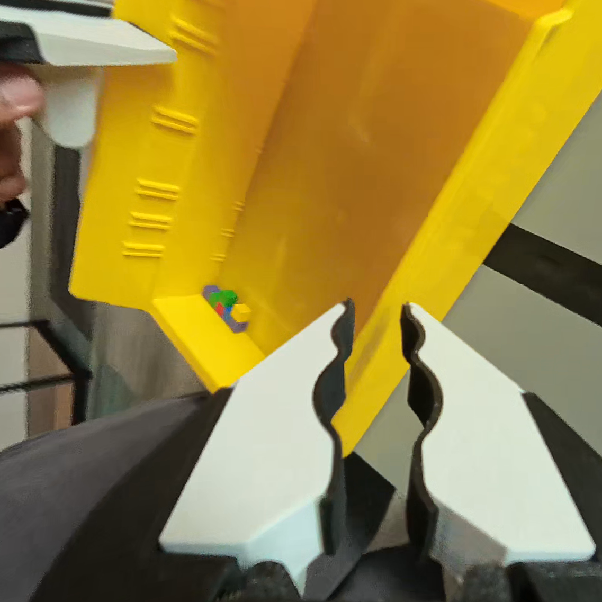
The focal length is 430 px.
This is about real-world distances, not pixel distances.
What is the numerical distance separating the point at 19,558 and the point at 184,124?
277 mm

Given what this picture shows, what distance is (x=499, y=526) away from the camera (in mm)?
58

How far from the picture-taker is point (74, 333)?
105.98 inches

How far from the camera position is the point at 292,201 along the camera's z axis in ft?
1.022

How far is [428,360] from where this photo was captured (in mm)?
98

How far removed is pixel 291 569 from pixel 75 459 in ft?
1.067

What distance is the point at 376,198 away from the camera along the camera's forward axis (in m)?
0.260

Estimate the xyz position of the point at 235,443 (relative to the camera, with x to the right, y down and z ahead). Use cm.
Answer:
(-1.1, 2.8, 8.2)

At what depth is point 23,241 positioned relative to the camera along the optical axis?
274.2 cm

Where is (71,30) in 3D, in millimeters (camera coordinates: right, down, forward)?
(-99, -120, 233)

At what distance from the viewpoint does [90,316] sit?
252.6 cm

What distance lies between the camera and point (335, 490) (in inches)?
2.73

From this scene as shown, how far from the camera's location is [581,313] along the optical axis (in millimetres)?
182

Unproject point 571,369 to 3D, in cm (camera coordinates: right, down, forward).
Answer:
(13.4, 3.4, 18.5)
